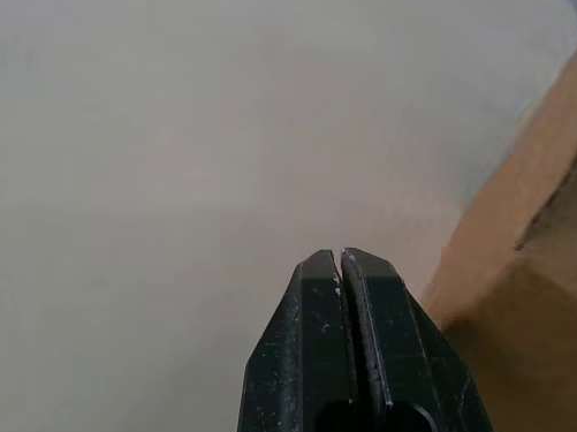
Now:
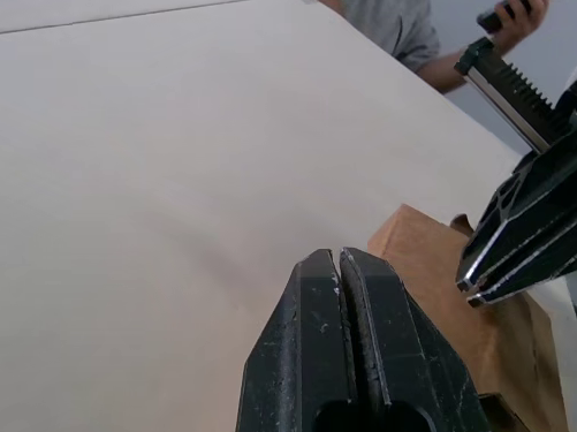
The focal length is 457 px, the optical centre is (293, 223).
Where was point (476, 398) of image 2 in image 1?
on the gripper
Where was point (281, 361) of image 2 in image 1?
on the gripper
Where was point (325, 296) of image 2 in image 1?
on the gripper
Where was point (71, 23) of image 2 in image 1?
out of view
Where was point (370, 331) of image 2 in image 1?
on the gripper
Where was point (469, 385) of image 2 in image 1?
on the gripper
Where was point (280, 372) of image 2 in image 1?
on the gripper
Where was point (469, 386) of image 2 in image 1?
on the gripper
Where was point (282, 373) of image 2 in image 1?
on the gripper
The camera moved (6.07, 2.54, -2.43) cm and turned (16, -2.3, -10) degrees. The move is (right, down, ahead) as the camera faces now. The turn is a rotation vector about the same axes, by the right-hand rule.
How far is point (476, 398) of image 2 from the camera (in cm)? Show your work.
Match in image 1: it moves with the camera, so can't triangulate
Depth by eye: about 6.2 cm
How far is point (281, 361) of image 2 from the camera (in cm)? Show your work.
Match in image 1: it moves with the camera, so can't triangulate
Depth by eye: about 6.4 cm
